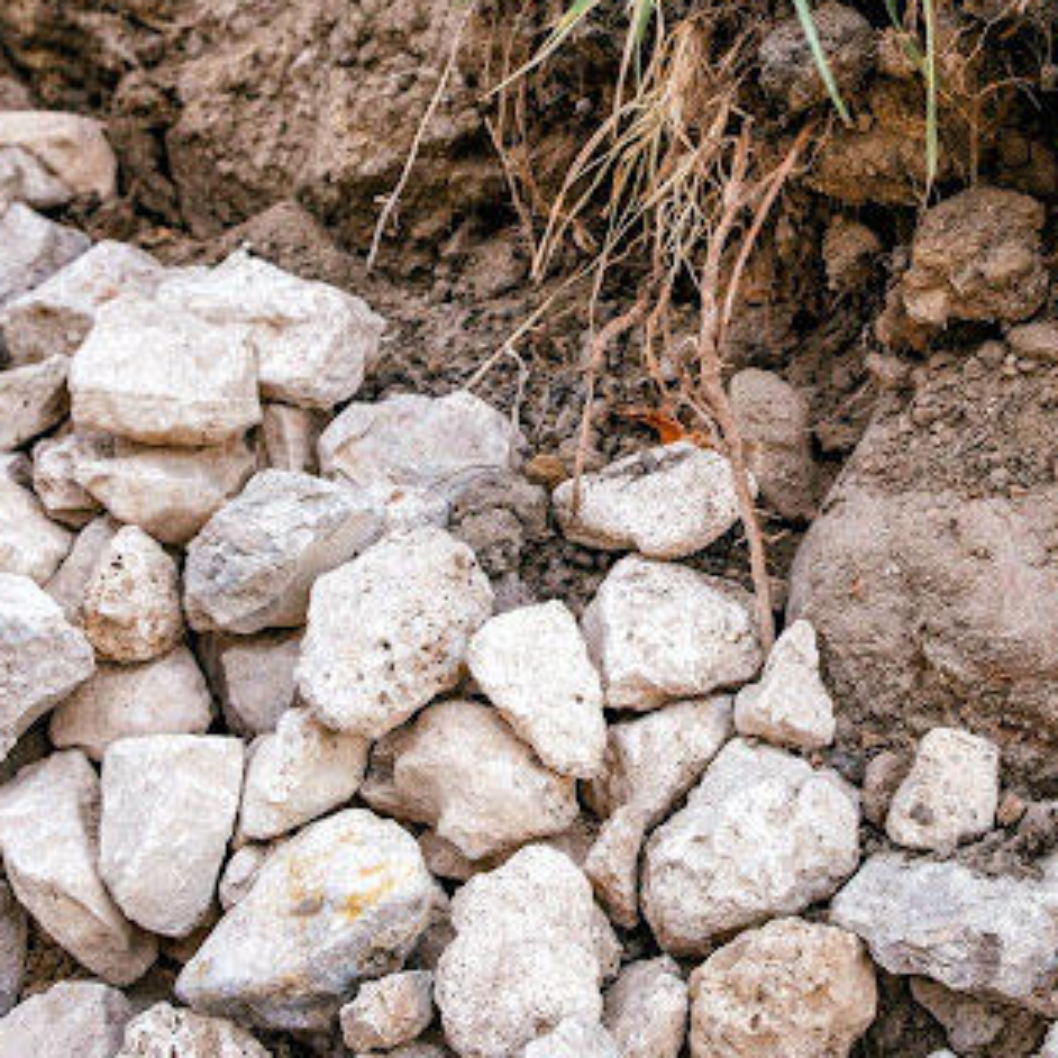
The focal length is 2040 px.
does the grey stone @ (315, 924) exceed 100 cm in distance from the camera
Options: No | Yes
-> No
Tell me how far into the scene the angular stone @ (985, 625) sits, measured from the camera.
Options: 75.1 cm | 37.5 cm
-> 75.1 cm
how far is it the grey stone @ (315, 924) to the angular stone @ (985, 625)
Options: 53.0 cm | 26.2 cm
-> 26.2 cm
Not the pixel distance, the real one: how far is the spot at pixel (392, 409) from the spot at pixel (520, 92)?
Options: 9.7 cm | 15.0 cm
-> 15.0 cm
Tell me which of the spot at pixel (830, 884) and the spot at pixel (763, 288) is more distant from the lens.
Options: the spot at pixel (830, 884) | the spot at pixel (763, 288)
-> the spot at pixel (763, 288)
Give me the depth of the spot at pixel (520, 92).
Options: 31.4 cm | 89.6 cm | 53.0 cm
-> 89.6 cm
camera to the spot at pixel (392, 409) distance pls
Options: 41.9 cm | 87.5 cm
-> 87.5 cm
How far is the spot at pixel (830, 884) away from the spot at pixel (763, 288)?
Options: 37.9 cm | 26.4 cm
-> 26.4 cm
